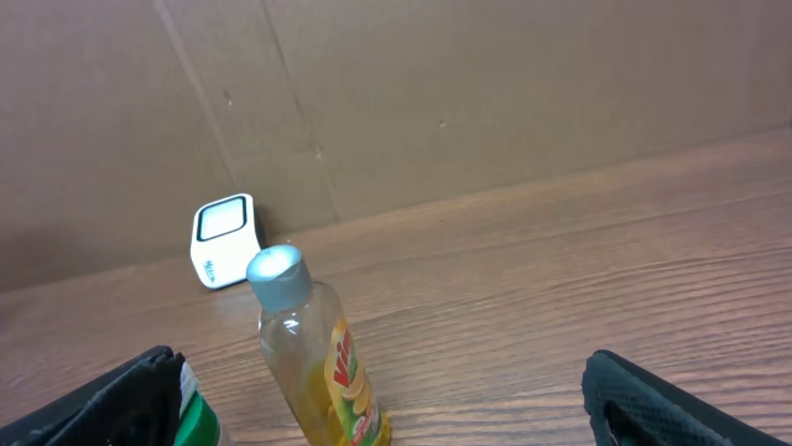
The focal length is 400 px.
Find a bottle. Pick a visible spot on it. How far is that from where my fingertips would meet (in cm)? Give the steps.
Where the fingertips would meet: at (391, 369), depth ≈ 9.5 cm
Bottle: at (314, 363), depth ≈ 22.2 cm
Ahead = object depth - fingertip depth = 22.2 - 9.5 = 12.7 cm
Right of the fingertips ≈ -4.3 cm
Down from the fingertips ≈ 4.4 cm
Distance = √(ahead² + right² + down²) = √(12.7² + (-4.3)² + 4.4²) = 14.1 cm
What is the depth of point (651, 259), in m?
0.381
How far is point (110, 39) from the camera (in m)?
0.556
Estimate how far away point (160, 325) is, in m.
0.509
